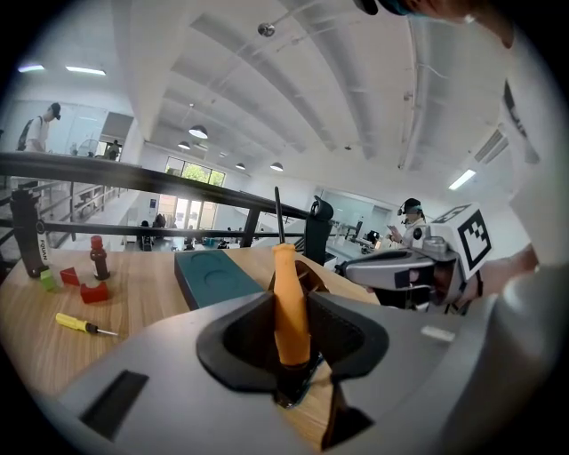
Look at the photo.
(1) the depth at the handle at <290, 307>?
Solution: 0.09 metres
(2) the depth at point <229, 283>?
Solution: 0.29 metres
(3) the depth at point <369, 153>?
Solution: 3.77 metres
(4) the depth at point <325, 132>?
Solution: 3.84 metres
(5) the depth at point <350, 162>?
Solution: 4.37 metres
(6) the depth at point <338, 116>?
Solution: 2.85 metres
